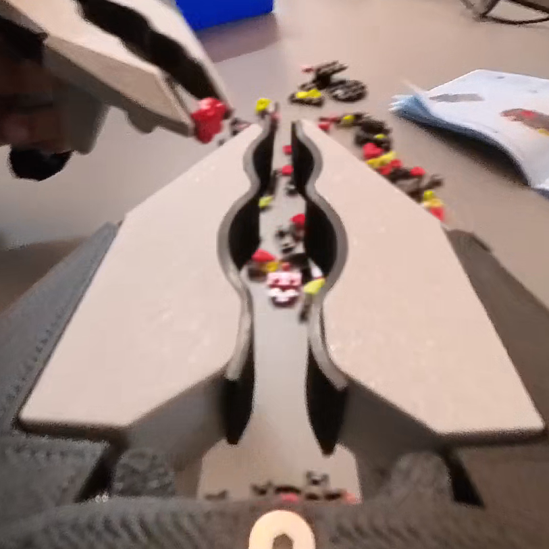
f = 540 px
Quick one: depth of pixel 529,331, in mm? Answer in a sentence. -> The distance between the lens and pixel 529,331 is 78 millimeters.
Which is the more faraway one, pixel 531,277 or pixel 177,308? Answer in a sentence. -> Looking at pixel 531,277 and pixel 177,308, the one further back is pixel 531,277.
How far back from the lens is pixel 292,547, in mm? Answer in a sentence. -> Pixel 292,547 appears at a camera distance of 58 millimeters.
